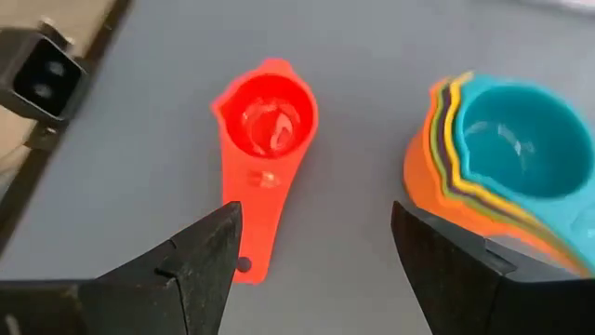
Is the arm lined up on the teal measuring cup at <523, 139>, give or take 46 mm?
No

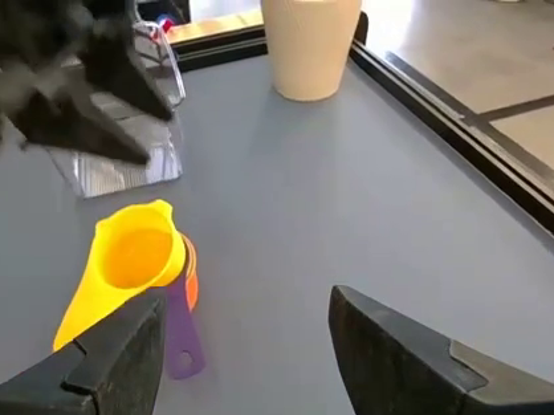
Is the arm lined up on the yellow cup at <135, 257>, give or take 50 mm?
No

